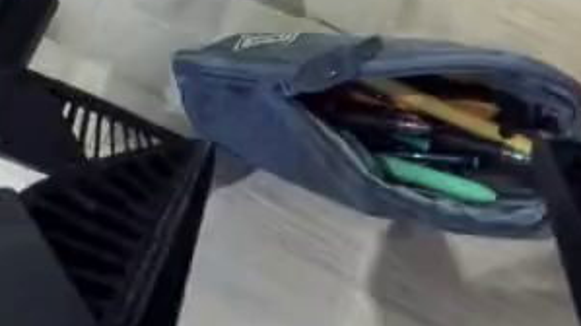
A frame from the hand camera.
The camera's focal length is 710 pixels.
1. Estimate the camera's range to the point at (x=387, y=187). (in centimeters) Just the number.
37.0
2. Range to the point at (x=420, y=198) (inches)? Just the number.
14.3
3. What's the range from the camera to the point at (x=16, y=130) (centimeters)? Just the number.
33.8
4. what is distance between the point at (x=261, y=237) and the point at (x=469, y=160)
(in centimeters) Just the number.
14.0
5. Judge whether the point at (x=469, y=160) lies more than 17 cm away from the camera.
Yes.
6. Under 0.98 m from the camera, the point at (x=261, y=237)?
Yes.
